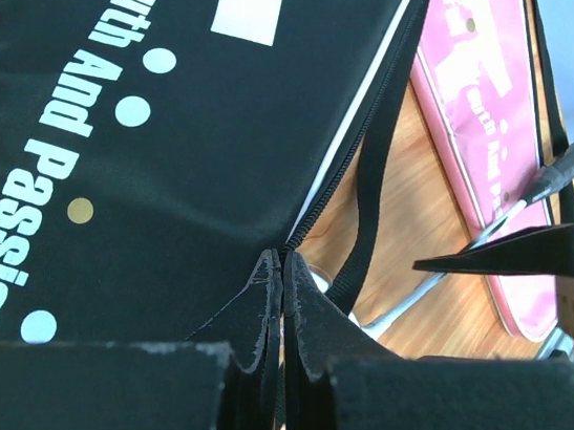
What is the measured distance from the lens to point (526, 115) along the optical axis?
410 mm

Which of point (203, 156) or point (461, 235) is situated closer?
point (203, 156)

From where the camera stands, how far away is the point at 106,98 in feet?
0.568

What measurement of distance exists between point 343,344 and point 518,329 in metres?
0.380

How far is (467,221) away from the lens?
369 millimetres

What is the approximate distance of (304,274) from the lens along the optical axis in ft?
0.393

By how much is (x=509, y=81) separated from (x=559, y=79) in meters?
0.192

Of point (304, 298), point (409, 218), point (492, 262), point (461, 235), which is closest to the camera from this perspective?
point (304, 298)

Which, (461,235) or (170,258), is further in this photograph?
(461,235)

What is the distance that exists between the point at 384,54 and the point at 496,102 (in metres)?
0.235

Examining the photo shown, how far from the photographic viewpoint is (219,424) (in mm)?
33

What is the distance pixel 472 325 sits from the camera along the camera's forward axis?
1.252ft

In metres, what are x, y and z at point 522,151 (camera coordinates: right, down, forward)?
(0.211, -0.057, 0.404)

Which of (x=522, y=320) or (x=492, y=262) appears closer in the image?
(x=492, y=262)

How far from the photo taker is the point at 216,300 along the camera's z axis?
16.5 centimetres

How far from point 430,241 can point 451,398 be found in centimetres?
33.1

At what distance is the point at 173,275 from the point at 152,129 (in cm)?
5.6

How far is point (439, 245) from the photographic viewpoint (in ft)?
1.161

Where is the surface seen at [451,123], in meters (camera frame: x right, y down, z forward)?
(0.124, -0.069, 0.340)

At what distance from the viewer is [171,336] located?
0.541 ft

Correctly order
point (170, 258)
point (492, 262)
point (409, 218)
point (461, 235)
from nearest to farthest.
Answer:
point (170, 258)
point (492, 262)
point (409, 218)
point (461, 235)

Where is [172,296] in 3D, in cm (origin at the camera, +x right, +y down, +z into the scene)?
(-4.2, 3.0, 16.6)

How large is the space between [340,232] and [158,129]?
153 millimetres
